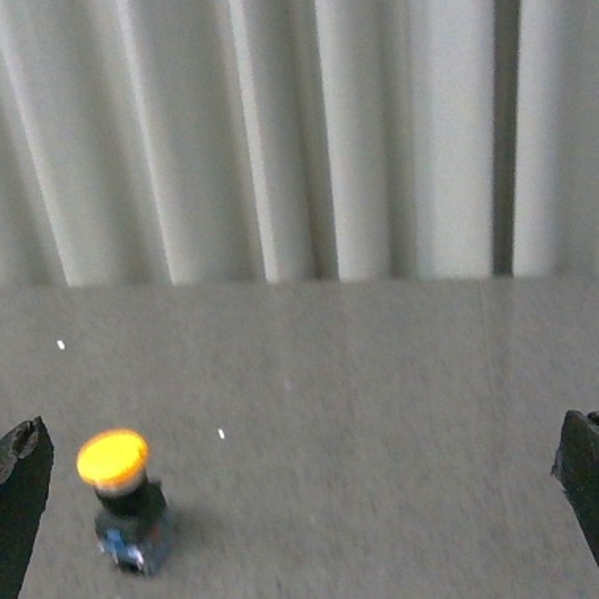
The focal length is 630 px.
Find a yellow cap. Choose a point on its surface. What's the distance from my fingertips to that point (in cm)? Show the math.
Where the fingertips would meet: at (283, 435), depth ≈ 10.0 cm
Yellow cap: at (112, 459), depth ≈ 33.1 cm
Forward = object depth - fingertip depth = 33.1 - 10.0 = 23.1 cm
Right of the fingertips ≈ -7.2 cm
Down from the fingertips ≈ 6.5 cm
Distance = √(forward² + right² + down²) = √(23.1² + (-7.2)² + 6.5²) = 25.1 cm
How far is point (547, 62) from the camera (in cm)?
53.8
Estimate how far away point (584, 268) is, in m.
0.631
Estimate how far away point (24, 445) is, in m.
0.089
